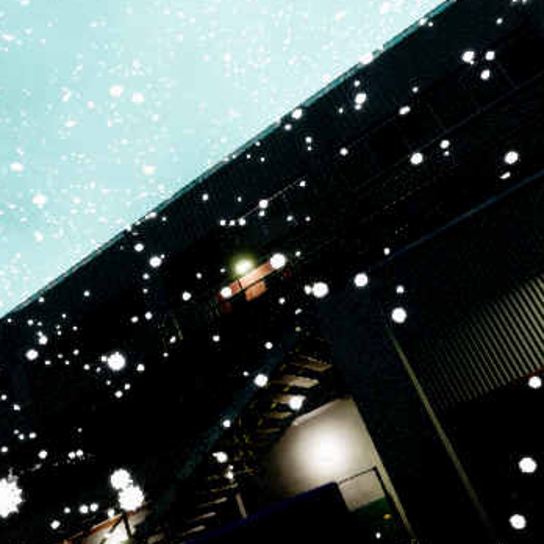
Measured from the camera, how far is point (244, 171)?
1996cm

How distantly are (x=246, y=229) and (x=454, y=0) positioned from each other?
1023 centimetres

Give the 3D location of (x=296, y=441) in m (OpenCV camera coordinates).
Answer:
(0.79, 5.72, 16.12)

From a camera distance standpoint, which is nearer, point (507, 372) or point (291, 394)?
point (507, 372)

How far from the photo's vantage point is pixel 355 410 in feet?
51.1

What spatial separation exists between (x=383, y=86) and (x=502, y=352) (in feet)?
44.3

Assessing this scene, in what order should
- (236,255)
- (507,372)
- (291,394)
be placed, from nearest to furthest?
(507,372) → (291,394) → (236,255)

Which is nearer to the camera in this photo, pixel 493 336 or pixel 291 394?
pixel 493 336

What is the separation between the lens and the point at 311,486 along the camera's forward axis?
15478 millimetres

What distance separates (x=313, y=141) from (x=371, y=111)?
2194mm

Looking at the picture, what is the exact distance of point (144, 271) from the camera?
2051cm

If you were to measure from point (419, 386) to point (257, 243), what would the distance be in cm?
1233

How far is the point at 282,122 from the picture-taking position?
19.6 metres

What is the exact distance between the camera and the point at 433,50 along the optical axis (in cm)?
1793

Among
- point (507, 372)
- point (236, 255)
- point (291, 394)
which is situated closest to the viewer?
point (507, 372)

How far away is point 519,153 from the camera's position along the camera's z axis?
12.5 meters

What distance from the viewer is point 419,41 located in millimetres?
18260

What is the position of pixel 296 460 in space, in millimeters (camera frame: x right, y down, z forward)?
(789, 6298, 15925)

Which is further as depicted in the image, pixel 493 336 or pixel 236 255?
pixel 236 255

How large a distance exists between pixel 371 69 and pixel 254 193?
590 centimetres

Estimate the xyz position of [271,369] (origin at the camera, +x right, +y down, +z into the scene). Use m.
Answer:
(-0.02, 1.77, 8.71)

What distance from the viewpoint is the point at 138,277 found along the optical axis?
20567 millimetres

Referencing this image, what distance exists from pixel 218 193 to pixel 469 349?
1447cm
